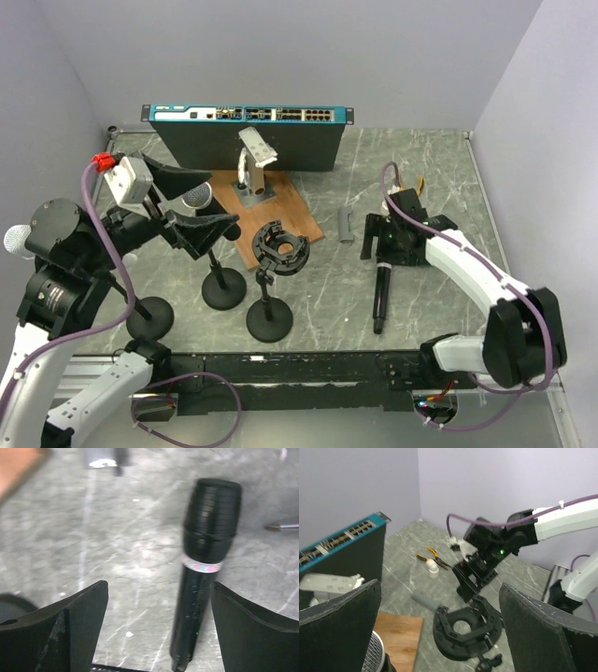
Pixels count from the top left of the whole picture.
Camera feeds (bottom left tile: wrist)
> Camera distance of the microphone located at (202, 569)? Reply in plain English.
The estimated depth of the microphone located at (202, 569) from the camera is 16.8 cm.
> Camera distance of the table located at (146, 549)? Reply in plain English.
The estimated depth of the table located at (146, 549) from the camera is 21.9 cm.
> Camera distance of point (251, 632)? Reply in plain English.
The estimated depth of point (251, 632) from the camera is 7.4 cm.
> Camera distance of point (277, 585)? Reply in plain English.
The estimated depth of point (277, 585) from the camera is 19.4 cm.
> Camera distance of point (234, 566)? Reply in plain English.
The estimated depth of point (234, 566) from the camera is 19.8 cm.
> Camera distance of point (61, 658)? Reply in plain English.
The estimated depth of point (61, 658) from the camera is 8.8 cm.
